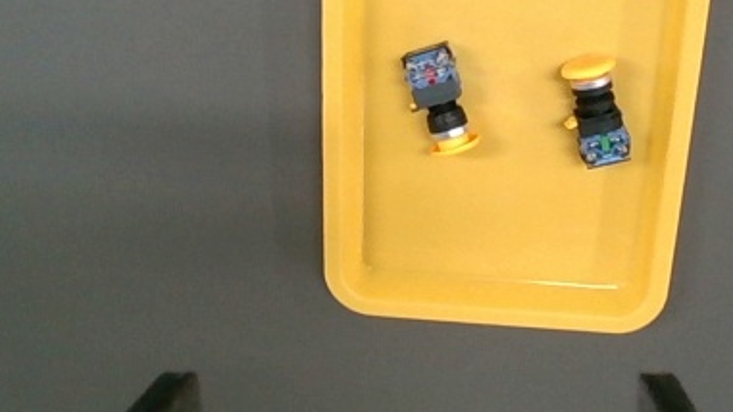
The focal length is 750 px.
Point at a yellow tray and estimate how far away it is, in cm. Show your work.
Pixel: (512, 99)
Edges: (322, 90), (692, 112)
Apparent span = sqrt((692 - 322)^2 + (112 - 90)^2) = 371 px
True span ≈ 26.4 cm
Depth = focal length * true span / apparent span = 750 * 26.4 / 371 = 53.4 cm
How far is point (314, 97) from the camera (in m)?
0.569
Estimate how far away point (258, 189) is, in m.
0.594
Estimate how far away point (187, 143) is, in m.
0.587
